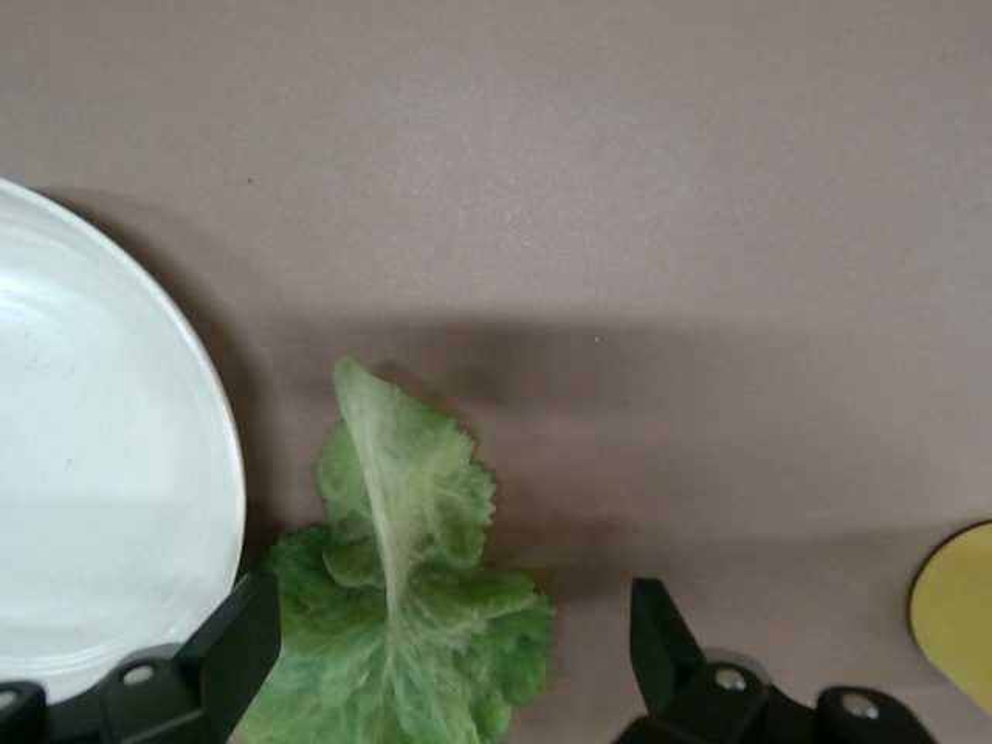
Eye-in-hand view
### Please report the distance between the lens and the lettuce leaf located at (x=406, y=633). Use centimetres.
20.5

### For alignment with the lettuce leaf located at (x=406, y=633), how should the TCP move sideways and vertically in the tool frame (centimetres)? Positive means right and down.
(-2.1, 3.4)

